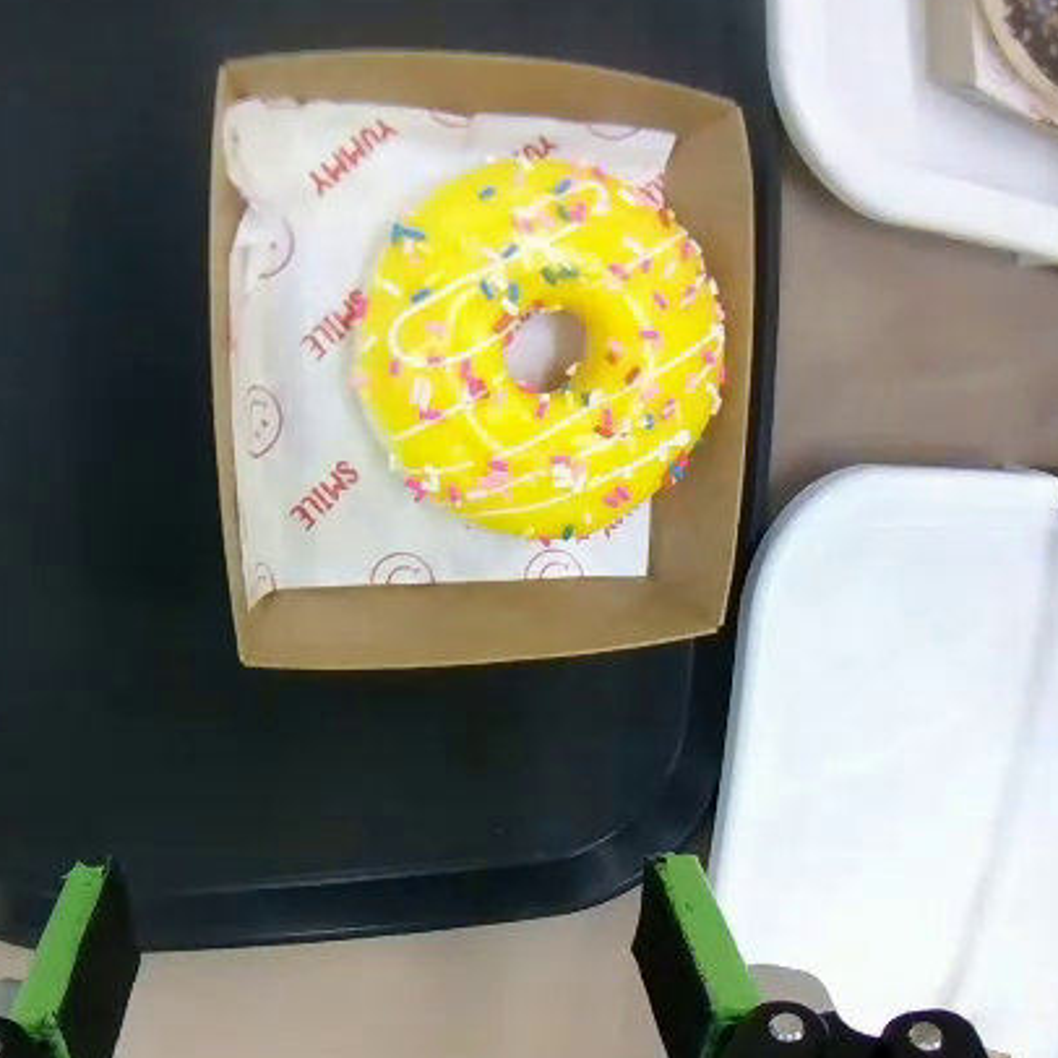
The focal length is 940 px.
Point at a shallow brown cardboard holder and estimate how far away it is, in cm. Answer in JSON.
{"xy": [454, 624], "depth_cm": 24.7}
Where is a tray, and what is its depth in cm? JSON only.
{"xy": [56, 707], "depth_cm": 24.8}
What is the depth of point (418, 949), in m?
0.293
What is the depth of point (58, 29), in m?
0.202
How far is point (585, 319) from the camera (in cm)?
21.8
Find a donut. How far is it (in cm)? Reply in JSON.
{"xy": [517, 241], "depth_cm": 20.4}
